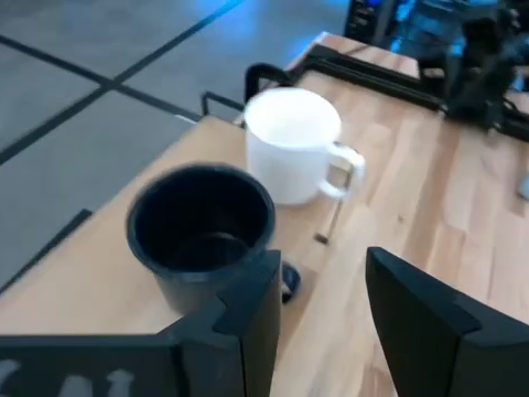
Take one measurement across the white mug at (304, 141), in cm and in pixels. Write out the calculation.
Real span: about 11.2 cm
Edge pixels: (302, 89), (307, 199)
Apparent span = sqrt((307 - 302)^2 + (199 - 89)^2) = 110 px
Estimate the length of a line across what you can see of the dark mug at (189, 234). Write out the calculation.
Real span: about 10.2 cm
Edge pixels: (146, 265), (260, 184)
Apparent span = sqrt((260 - 146)^2 + (265 - 184)^2) = 140 px
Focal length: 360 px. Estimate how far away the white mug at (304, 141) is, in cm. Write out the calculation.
Depth = focal length * real span / apparent span = 360 * 11.2 / 110 = 36.7 cm
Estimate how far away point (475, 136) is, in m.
0.745
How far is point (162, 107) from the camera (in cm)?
201.9
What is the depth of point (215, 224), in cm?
33.7
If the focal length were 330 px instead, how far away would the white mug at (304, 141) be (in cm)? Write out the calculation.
Depth = focal length * real span / apparent span = 330 * 11.2 / 110 = 33.6 cm
